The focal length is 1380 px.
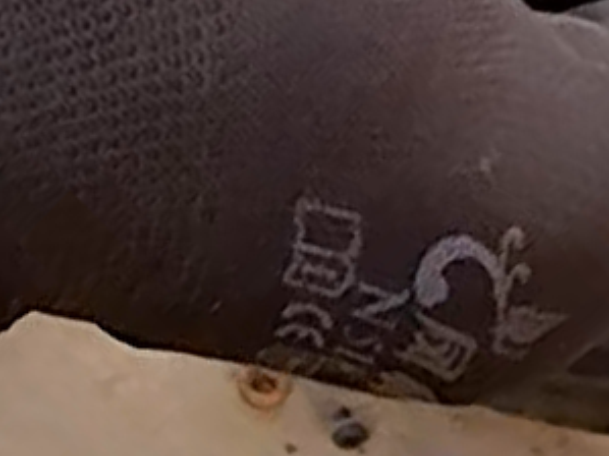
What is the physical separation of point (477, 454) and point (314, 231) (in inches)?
14.02

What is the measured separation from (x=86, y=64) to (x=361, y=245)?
0.123 ft

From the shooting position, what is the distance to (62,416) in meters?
0.49

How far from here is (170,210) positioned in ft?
0.52

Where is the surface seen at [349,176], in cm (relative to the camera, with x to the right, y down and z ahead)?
(0.5, -0.6, 15.7)

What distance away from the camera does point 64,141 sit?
0.513 ft

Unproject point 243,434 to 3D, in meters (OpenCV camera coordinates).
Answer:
(-0.022, 0.075, 0.496)

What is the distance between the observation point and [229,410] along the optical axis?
0.50m

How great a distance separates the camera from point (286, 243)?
0.531 ft

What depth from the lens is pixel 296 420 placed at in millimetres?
500

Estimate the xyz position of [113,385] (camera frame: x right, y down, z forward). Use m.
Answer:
(-0.071, 0.058, 0.504)

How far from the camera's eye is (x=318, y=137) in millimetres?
156

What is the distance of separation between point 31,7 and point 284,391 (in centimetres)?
35.8

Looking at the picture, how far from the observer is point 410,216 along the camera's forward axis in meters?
0.16

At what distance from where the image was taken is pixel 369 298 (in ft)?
0.54
